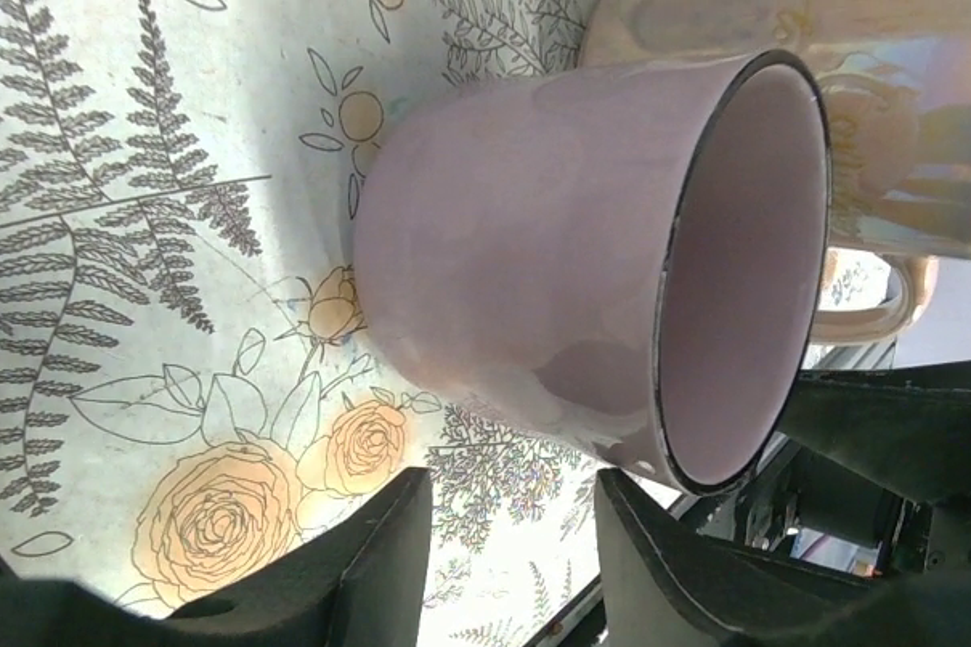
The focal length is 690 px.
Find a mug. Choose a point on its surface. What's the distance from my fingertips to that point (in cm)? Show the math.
Where the fingertips would meet: pixel (516, 473), depth ≈ 14.9 cm
Mug: pixel (591, 299), depth ≈ 11.5 cm
Forward = object depth - fingertip depth = 11.5 - 14.9 = -3.4 cm
Right of the fingertips ≈ 1.3 cm
Down from the fingertips ≈ -3.3 cm
Total distance = √(forward² + right² + down²) = √((-3.4)² + 1.3² + (-3.3)²) = 4.9 cm
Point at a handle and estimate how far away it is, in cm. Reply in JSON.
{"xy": [856, 326], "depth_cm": 23.9}
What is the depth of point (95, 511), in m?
0.132
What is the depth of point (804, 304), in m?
0.170
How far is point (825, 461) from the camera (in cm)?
47.3
